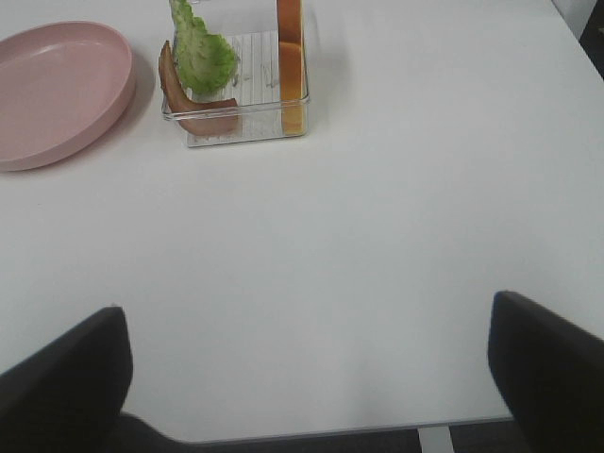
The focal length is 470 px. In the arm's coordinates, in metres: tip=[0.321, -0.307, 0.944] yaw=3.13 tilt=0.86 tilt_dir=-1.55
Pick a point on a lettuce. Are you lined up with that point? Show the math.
Lettuce: at (203, 57)
Where the gripper would land if it went straight down: (306, 412)
Gap right in the picture ≈ -0.100 m
Gap up in the picture ≈ 0.338 m
Picture right, in the arm's axes = (cos(yaw), sin(yaw)) = (cos(3.13), sin(3.13)) = (-1.000, 0.012)
Picture up, in the arm's axes = (-sin(yaw), cos(yaw)) = (-0.012, -1.000)
Move = gap right * picture right + gap up * picture up = -0.100 * (-1.000, 0.012) + 0.338 * (-0.012, -1.000) = (0.096, -0.339) m
Goal = tip + move = (0.321, -0.307) + (0.096, -0.339) = (0.417, -0.646) m
Distance to move = sqrt(0.096^2 + (-0.339)^2) = 0.352 m
Lined up (within 0.02 m)? 0.352 >= 0.02, so no
